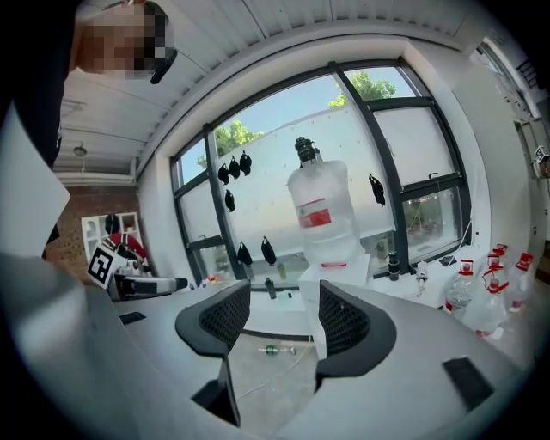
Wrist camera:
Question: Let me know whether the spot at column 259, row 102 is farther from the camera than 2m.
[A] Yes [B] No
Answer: B

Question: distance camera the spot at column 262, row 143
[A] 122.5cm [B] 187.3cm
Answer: A

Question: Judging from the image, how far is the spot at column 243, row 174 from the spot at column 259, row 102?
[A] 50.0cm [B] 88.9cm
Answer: B

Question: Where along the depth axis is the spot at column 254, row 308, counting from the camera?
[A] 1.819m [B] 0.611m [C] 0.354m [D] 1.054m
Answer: D

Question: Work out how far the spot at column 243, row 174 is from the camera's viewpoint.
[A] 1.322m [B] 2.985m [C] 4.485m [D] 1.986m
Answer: A

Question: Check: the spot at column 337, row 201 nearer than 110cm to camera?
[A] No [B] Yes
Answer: B

